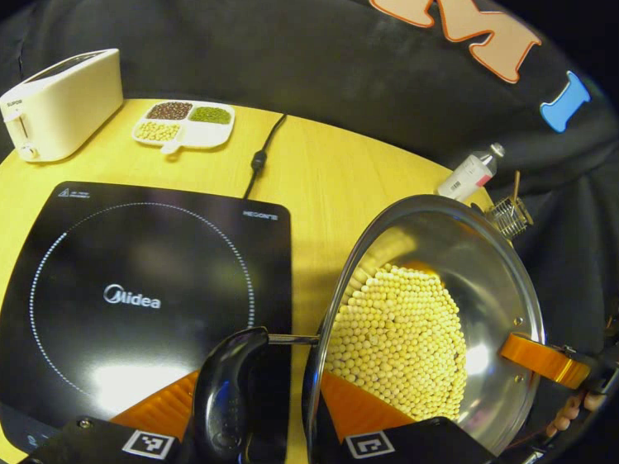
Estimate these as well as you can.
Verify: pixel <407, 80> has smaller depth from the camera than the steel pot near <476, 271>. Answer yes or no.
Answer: no
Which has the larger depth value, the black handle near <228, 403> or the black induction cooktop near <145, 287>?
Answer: the black induction cooktop
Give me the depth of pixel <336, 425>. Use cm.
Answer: 7.2cm
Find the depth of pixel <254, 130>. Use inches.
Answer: 16.6in
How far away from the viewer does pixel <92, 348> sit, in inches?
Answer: 4.9in
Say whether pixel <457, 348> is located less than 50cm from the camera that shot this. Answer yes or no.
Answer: yes
